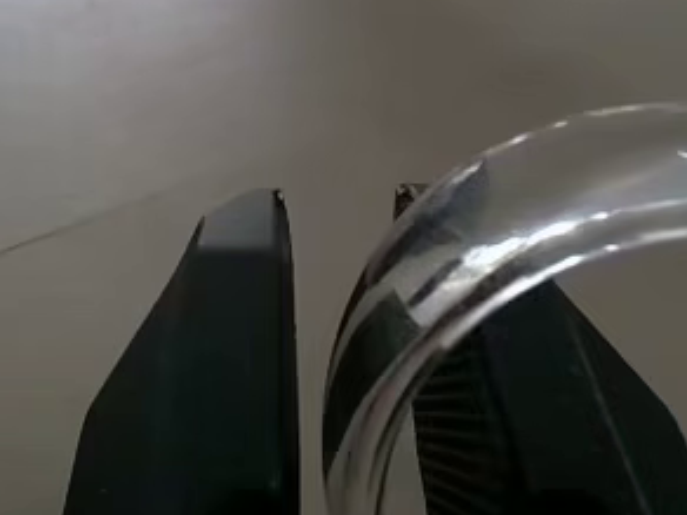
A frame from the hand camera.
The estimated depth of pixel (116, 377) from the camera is 0.07 meters.
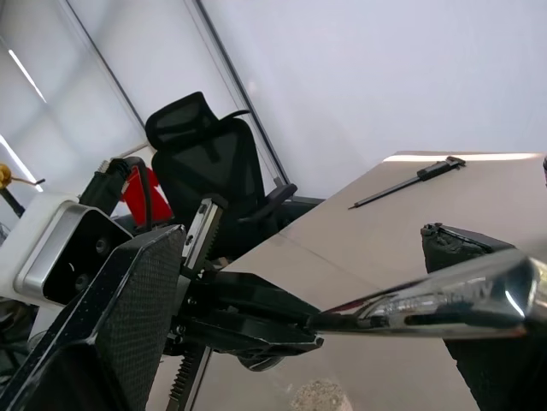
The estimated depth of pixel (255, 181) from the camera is 1.07 meters.
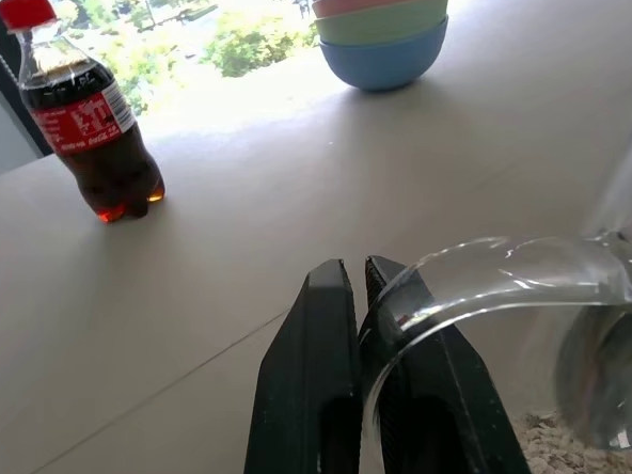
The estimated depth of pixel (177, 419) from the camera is 0.18 meters.
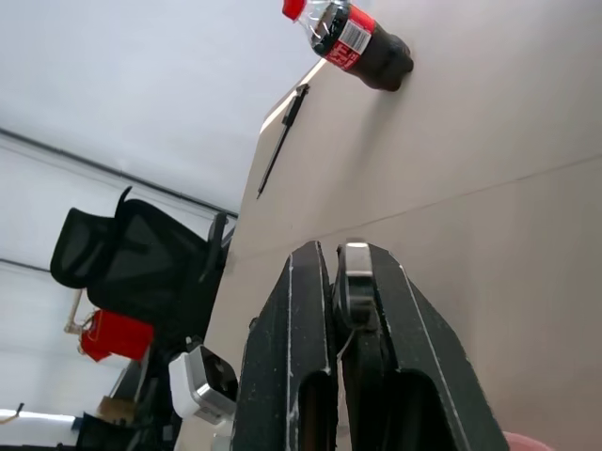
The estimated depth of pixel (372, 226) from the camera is 0.36 meters.
